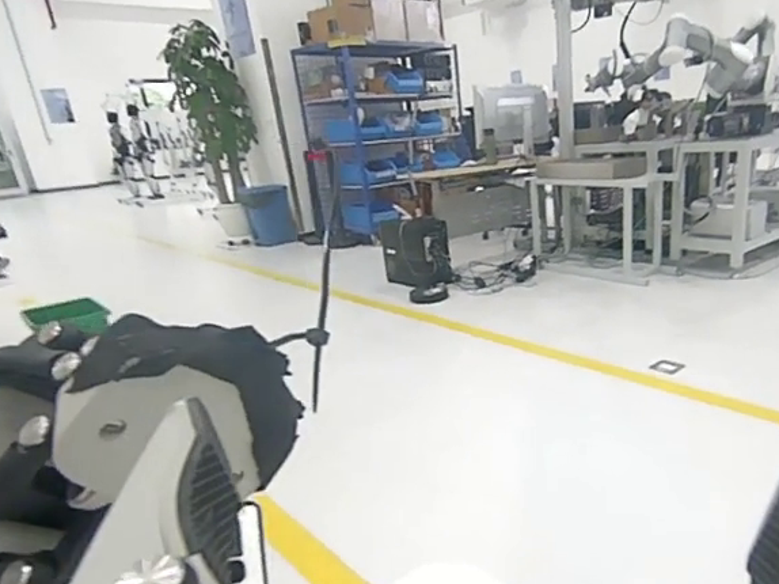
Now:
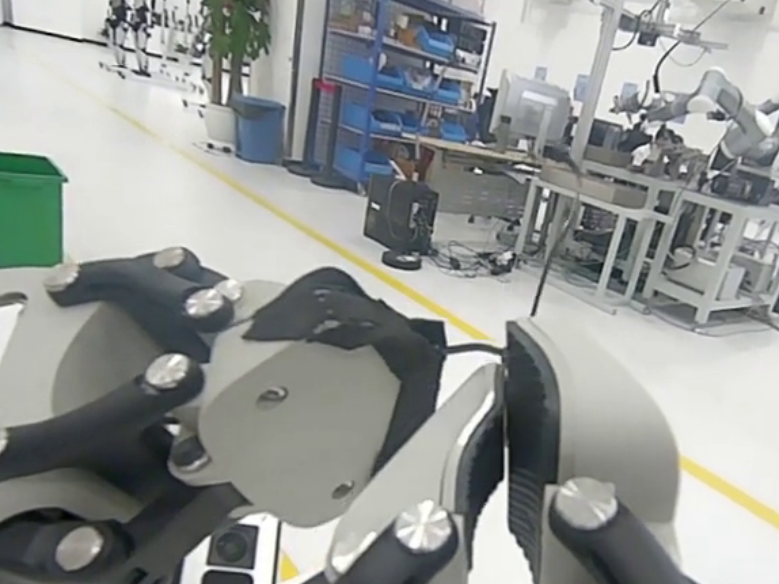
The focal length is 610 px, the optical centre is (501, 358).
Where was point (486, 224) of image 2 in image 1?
[500, 236]
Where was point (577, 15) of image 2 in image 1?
[533, 11]
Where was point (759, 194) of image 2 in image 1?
[759, 123]
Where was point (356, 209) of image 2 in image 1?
[375, 260]
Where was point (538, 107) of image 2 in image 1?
[516, 111]
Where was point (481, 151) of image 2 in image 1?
[474, 169]
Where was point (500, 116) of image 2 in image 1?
[482, 130]
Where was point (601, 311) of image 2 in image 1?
[634, 286]
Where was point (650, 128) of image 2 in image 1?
[634, 94]
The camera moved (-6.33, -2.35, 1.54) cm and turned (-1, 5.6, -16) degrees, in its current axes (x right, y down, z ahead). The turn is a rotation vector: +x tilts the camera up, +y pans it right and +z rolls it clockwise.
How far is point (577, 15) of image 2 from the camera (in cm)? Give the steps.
Same point in image 1: (533, 11)
Lens distortion: small
Without the rotation = (533, 11) rotated by (1, -5.6, 16) degrees = (570, 14)
Shift in x = 570 - 577 = -7 px, too small to triangulate
Depth by eye ~ 562.8 cm
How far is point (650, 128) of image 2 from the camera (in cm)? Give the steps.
Same point in image 1: (634, 94)
Lens distortion: small
Without the rotation = (634, 94) rotated by (1, -5.6, 16) degrees = (642, 125)
Shift in x = 642 - 650 = -8 px, too small to triangulate
Depth by eye ~ 444.4 cm
